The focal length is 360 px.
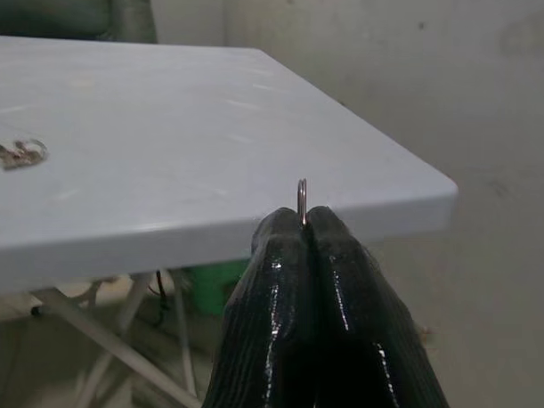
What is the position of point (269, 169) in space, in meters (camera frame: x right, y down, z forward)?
(-0.003, -0.032, 0.334)

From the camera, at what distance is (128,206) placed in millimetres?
273

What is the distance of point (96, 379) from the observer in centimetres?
64.5

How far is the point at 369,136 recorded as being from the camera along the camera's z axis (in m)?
0.43

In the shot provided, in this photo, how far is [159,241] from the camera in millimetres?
253

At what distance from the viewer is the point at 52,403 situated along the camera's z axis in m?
0.84

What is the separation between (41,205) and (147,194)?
76 millimetres

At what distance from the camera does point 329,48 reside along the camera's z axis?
0.83 m

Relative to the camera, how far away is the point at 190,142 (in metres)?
0.38

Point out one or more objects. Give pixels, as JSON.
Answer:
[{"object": "thin metal ring", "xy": [301, 199]}]

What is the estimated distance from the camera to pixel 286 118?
0.46m

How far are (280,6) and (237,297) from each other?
1.14 m

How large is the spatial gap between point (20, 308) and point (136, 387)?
18.32 inches

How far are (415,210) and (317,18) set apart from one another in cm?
70.5

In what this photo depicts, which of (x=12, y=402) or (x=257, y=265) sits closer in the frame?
(x=257, y=265)

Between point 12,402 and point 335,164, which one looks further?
point 12,402

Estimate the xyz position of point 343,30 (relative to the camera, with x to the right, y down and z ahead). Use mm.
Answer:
(157, -384, 800)

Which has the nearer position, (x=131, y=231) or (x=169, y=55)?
(x=131, y=231)
